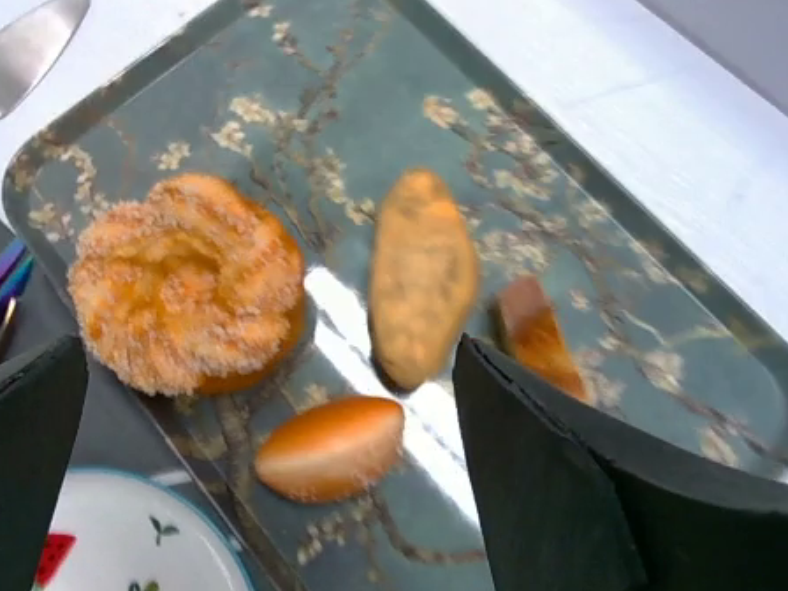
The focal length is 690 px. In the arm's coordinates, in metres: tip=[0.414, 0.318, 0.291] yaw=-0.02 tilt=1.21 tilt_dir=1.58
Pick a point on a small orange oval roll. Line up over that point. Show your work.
Small orange oval roll: at (338, 447)
Going straight down, the gripper lands at: (313, 444)
Offset right in the image ≈ 0.013 m
Offset up in the image ≈ -0.002 m
Image right, in the arm's axes = (cos(yaw), sin(yaw)) = (cos(-0.02), sin(-0.02)) = (1.000, -0.020)
Image up, in the arm's axes = (-sin(yaw), cos(yaw)) = (0.020, 1.000)
Move = offset right × image right + offset up × image up = 0.013 × (1.000, -0.020) + (-0.002) × (0.020, 1.000) = (0.013, -0.002) m
Target = tip + move = (0.414, 0.318) + (0.013, -0.002) = (0.427, 0.316) m
Distance to move = √(0.013² + (-0.002)²) = 0.013 m
Already lined up (within 0.02 m)? 0.013 < 0.02, so yes
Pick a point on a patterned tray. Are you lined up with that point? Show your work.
Patterned tray: at (322, 81)
Going straight down, the gripper lands at: (313, 444)
Offset right in the image ≈ 0.003 m
Offset up in the image ≈ 0.241 m
Image right, in the arm's axes = (cos(yaw), sin(yaw)) = (cos(-0.02), sin(-0.02)) = (1.000, -0.020)
Image up, in the arm's axes = (-sin(yaw), cos(yaw)) = (0.020, 1.000)
Move = offset right × image right + offset up × image up = 0.003 × (1.000, -0.020) + 0.241 × (0.020, 1.000) = (0.008, 0.241) m
Target = tip + move = (0.414, 0.318) + (0.008, 0.241) = (0.422, 0.559) m
Distance to move = √(0.008² + 0.241²) = 0.241 m
Lined up (within 0.02 m)? 0.241 ≥ 0.02, so no
